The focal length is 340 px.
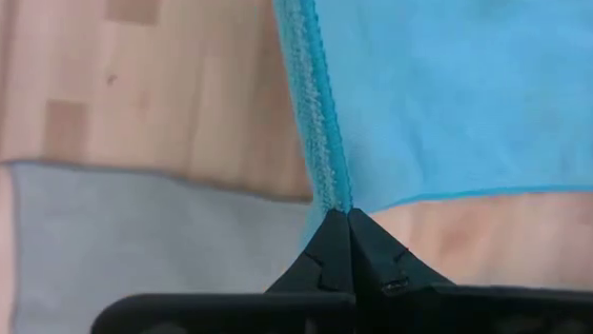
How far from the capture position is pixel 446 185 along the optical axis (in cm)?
27.6

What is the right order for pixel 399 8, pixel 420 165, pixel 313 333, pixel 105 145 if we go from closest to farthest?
pixel 313 333
pixel 399 8
pixel 420 165
pixel 105 145

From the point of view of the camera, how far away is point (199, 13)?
283mm

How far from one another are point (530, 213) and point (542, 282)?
64 mm

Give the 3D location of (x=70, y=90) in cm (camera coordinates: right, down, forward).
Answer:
(-19.1, -6.5, 29.3)

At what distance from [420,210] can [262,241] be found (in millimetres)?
138

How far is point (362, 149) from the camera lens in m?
0.26

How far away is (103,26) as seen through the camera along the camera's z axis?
0.941 ft

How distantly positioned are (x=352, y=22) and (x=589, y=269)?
294 mm

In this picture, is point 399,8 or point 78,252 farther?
point 78,252

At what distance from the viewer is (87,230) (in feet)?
0.98

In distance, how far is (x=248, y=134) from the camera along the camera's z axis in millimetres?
291

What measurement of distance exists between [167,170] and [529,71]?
1.009 feet

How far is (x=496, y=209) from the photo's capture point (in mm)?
289

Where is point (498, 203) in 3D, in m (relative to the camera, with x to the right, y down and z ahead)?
(0.175, 0.032, 0.288)

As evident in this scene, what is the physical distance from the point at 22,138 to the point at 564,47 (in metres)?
0.45

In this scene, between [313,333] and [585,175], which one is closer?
[313,333]

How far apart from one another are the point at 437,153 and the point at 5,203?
1.216 feet

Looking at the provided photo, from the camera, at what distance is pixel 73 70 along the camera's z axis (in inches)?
11.46

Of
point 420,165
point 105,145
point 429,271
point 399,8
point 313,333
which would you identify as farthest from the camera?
point 105,145

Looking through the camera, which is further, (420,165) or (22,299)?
(22,299)

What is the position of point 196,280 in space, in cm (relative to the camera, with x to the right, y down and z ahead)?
(-8.7, 9.8, 29.8)

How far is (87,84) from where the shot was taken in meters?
0.29
